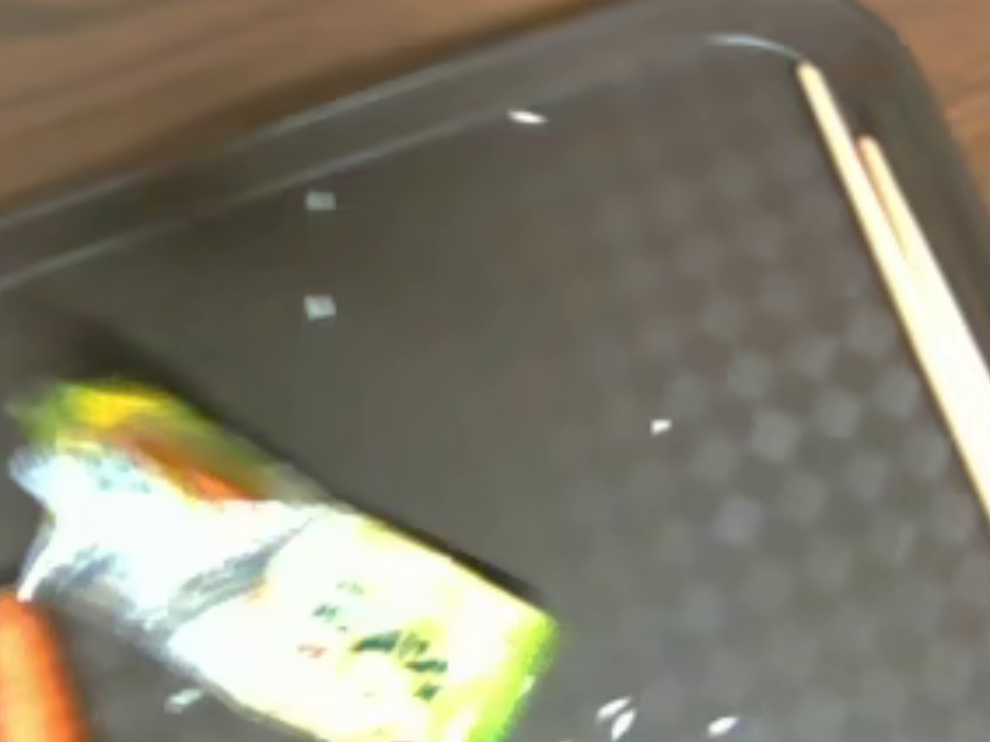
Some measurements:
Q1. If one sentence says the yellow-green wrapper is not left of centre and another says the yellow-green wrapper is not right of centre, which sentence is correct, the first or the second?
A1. The second.

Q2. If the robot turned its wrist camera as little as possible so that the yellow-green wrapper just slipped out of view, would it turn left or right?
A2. Right.

